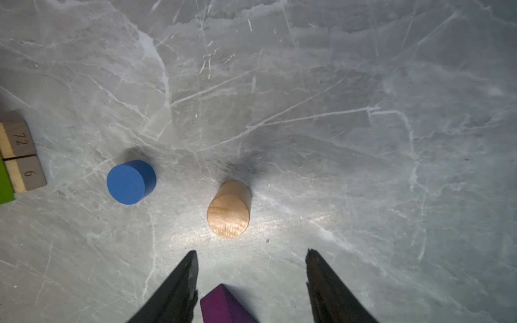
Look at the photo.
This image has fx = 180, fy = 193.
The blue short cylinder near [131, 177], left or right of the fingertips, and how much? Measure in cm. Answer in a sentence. The TCP must translate sideways to align with the blue short cylinder near [131, 177], by 8.9 cm left.
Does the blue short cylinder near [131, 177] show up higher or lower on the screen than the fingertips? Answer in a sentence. The blue short cylinder near [131, 177] is higher in the picture.
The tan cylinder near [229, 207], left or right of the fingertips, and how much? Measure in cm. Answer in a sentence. The TCP must translate sideways to align with the tan cylinder near [229, 207], by 1.5 cm left.
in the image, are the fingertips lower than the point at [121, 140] Yes.
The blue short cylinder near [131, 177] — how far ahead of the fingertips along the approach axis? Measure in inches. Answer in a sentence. The remaining forward travel before the fingers are even with the blue short cylinder near [131, 177] is 2.1 in.
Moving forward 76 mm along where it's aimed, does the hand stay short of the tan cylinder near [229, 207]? No
